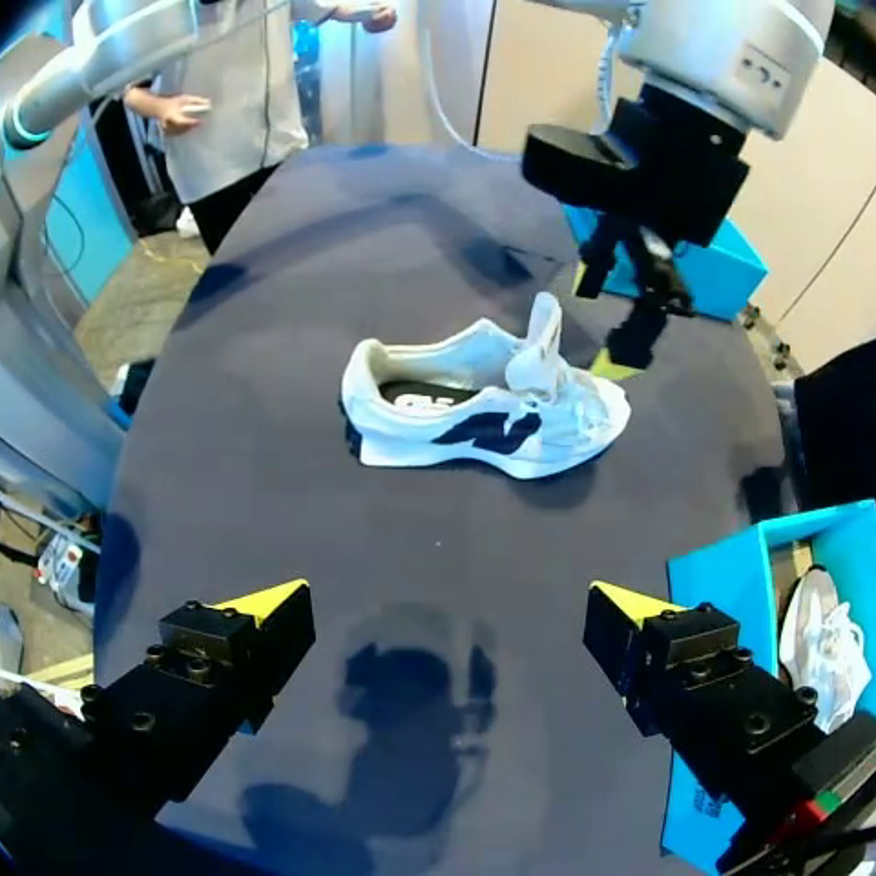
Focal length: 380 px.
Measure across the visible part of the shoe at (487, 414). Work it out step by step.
Actual size ≈ 14.0 cm
Opposite edges: (464, 330), (502, 469)
Size in the image = √((502 - 464)² + (469 - 330)²) = 144 px
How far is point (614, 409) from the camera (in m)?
0.367
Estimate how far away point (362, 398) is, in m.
0.305
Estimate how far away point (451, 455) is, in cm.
37.4
